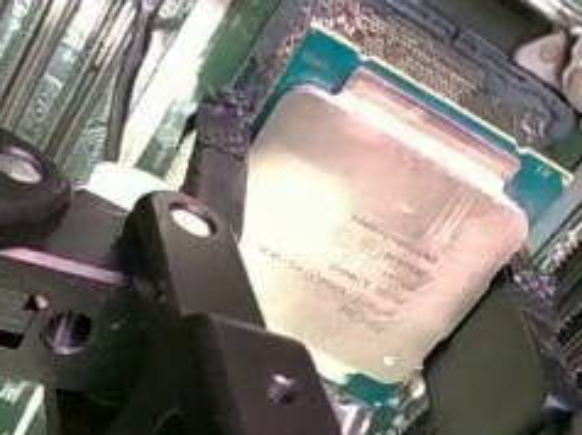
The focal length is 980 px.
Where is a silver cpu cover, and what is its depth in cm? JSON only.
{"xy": [380, 223], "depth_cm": 14.3}
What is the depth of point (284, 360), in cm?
8.9
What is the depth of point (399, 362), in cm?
15.8
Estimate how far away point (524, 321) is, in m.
0.140
